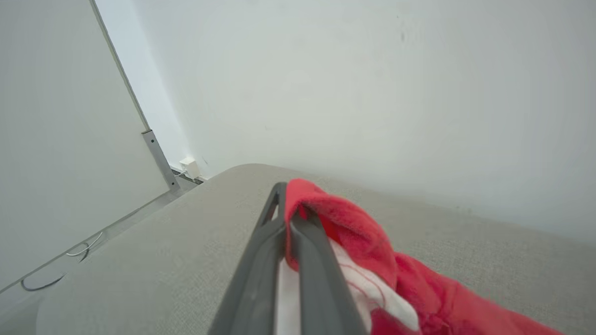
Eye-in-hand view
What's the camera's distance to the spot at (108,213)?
95.9 cm
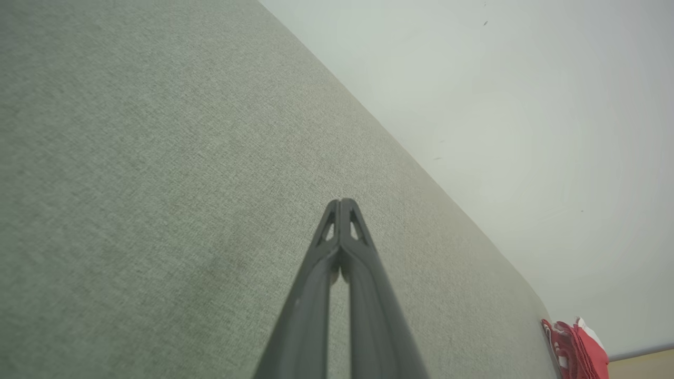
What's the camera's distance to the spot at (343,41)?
55.6 cm
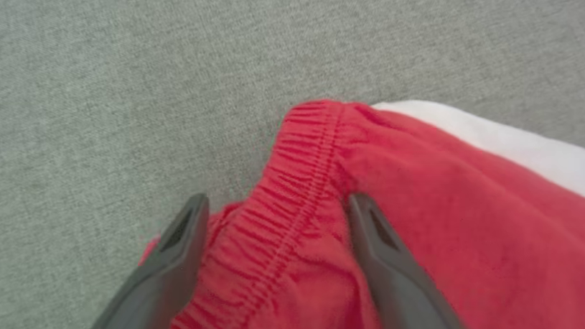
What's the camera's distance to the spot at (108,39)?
12.3 cm
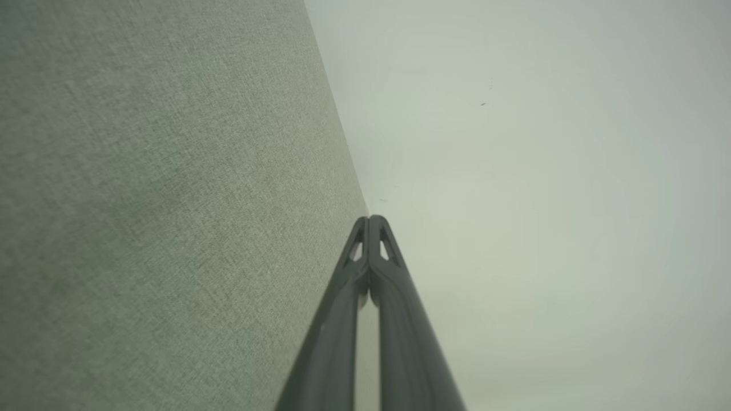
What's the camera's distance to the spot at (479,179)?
63.6 cm
